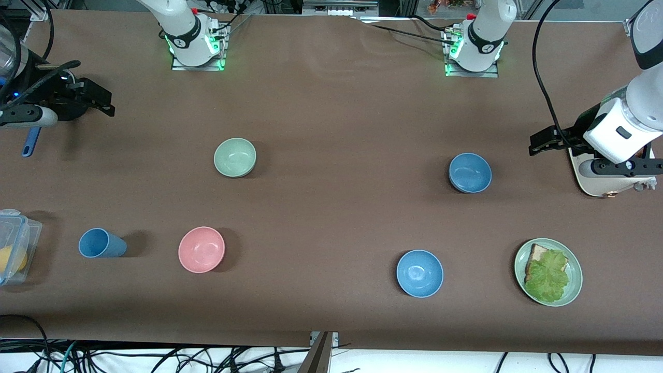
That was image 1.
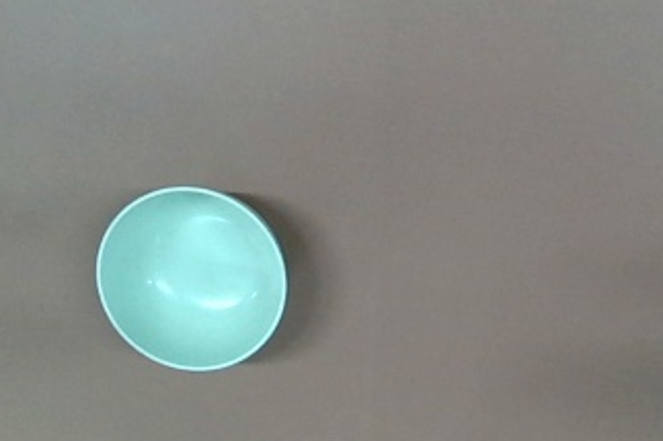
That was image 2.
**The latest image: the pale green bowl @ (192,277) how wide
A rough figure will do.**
roughly 13 cm

